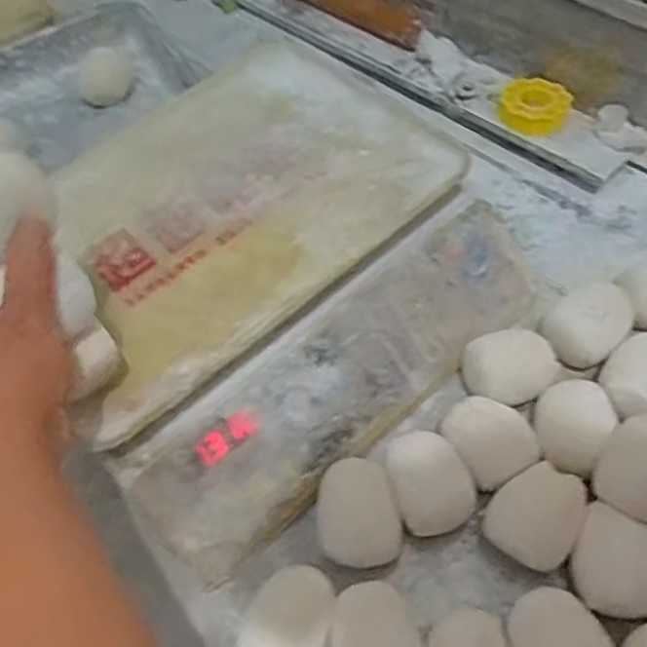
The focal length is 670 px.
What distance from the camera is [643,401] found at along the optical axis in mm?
448

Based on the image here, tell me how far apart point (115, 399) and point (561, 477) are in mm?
280

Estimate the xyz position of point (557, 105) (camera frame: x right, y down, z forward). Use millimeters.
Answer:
(218, -203, 627)

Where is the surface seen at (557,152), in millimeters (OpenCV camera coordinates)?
(215, -157, 617)

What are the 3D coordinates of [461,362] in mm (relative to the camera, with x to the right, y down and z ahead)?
(102, 29, 498)

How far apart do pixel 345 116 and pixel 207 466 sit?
290 mm

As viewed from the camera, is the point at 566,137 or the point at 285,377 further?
the point at 566,137

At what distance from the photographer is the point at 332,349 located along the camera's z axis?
460mm

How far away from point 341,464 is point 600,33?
44.8 cm

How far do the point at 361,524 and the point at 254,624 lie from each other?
3.62 inches

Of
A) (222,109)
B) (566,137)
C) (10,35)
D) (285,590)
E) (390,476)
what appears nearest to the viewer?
(285,590)

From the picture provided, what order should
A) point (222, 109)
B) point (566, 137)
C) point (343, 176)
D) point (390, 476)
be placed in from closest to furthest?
point (390, 476)
point (343, 176)
point (222, 109)
point (566, 137)

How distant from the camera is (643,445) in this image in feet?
1.361

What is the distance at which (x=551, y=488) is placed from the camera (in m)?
0.420

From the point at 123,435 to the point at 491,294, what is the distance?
0.926 ft

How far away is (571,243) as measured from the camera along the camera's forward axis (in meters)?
0.571

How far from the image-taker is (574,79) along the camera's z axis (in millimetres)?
666

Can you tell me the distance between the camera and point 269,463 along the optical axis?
0.445 meters

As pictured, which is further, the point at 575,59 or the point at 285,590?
the point at 575,59

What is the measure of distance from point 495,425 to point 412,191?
0.564ft

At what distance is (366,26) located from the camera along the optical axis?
0.756 m

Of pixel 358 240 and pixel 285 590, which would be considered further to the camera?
pixel 358 240

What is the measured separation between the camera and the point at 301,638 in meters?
0.383
